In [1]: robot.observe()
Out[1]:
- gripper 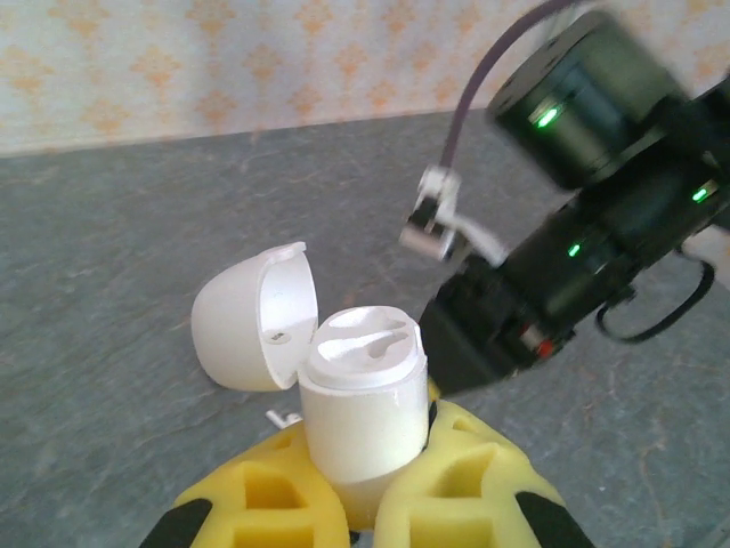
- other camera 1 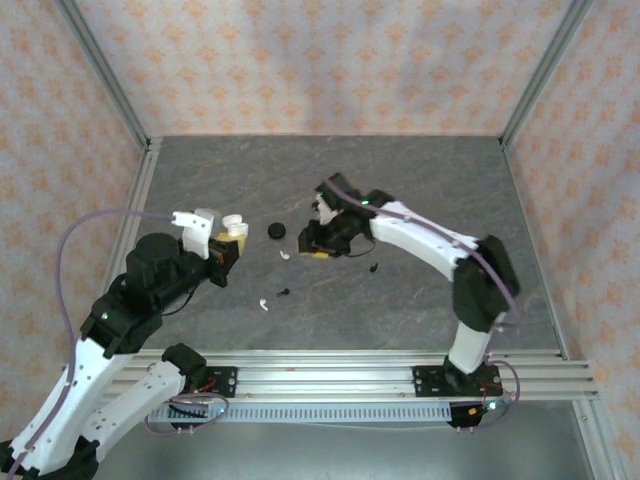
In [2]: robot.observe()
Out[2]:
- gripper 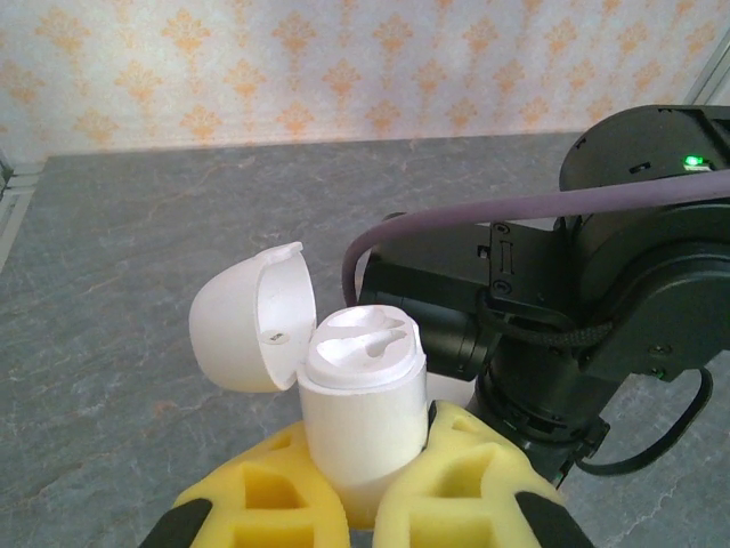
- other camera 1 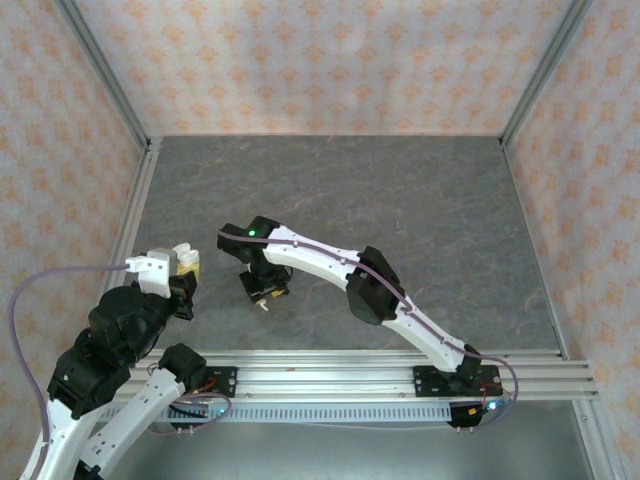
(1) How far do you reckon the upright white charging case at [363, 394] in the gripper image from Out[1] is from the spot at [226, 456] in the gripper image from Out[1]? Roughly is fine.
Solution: It comes to 354 mm.
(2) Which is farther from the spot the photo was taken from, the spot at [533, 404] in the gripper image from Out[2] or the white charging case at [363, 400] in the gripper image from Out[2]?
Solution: The farther one is the spot at [533, 404] in the gripper image from Out[2].
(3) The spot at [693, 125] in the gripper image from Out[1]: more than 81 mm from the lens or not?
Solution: Yes
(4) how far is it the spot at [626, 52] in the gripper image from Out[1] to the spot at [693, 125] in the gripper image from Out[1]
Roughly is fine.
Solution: Best guess: 45 mm.
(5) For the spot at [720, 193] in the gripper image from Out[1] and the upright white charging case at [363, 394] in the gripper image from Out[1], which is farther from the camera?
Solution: Probably the spot at [720, 193] in the gripper image from Out[1].
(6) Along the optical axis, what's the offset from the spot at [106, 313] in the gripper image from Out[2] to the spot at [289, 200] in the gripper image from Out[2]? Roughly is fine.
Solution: Depth difference is 157 mm.
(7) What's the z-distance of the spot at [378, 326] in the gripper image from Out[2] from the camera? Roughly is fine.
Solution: Close to 81 mm.
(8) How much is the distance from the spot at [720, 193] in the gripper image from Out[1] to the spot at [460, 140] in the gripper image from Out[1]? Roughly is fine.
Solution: roughly 613 mm
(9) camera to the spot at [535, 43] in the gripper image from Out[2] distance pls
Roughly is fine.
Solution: The depth is 715 mm.
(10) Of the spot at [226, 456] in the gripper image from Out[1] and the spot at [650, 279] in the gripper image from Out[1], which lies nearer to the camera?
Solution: Should be the spot at [226, 456] in the gripper image from Out[1].
